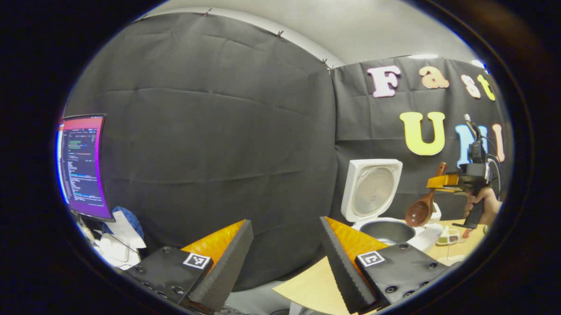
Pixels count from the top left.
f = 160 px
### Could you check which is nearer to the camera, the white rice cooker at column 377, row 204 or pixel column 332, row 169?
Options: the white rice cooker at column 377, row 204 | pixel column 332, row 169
the white rice cooker at column 377, row 204

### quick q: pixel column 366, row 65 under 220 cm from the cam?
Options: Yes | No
Yes

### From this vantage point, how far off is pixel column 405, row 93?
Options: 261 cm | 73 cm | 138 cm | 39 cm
73 cm

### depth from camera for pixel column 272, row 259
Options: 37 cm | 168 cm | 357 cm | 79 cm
79 cm

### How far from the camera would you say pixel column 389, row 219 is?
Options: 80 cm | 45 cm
45 cm

